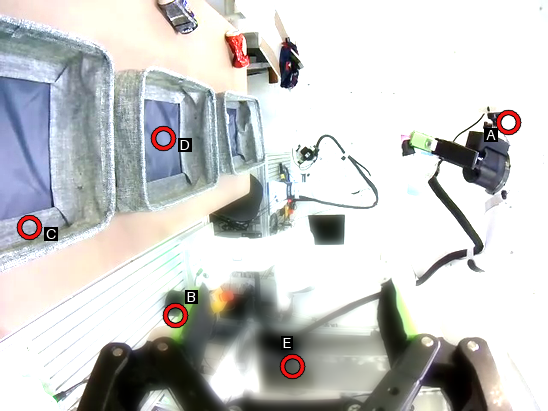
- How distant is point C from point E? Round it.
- Approx. 364 centimetres
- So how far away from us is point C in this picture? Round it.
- Approx. 28 centimetres
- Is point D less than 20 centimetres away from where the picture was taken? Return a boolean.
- False
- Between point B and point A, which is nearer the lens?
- Point B
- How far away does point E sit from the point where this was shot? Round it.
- Approx. 339 centimetres
